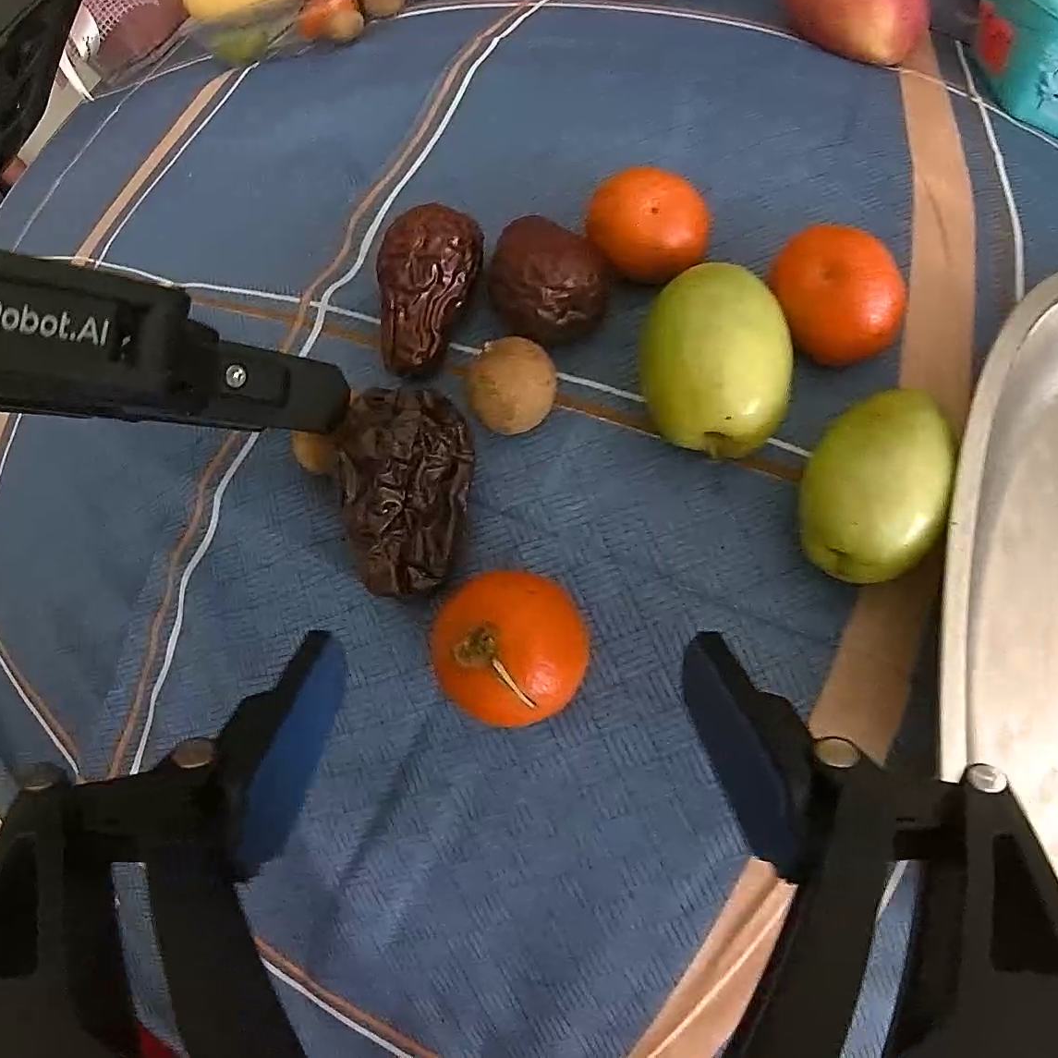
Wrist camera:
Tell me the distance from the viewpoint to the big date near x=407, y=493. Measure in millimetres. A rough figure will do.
136

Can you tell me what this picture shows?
A black robot gripper is poised over a cloth scattered with fruit, including orange citrus, green jujube-like fruits, wrinkled dark dates and small round tan fruits, with a metal tray at the right.

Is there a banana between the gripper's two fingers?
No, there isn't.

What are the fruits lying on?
They are lying on a blue cloth with white and tan stripes.

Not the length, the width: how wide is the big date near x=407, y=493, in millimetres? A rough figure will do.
33

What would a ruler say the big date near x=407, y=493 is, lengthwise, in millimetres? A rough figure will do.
53

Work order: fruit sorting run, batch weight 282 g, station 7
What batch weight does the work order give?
282 g

